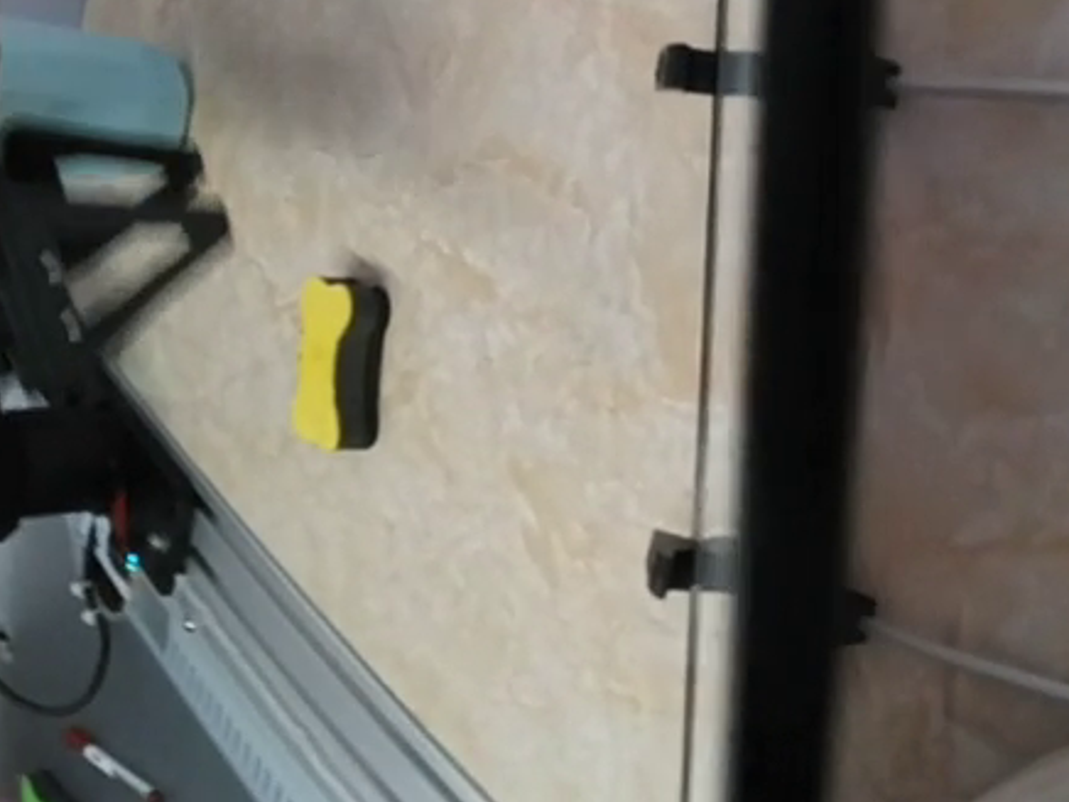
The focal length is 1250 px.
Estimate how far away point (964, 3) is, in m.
0.329
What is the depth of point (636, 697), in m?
0.409
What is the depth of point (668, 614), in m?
0.399
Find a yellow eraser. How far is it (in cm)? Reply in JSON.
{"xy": [342, 307], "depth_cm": 49.6}
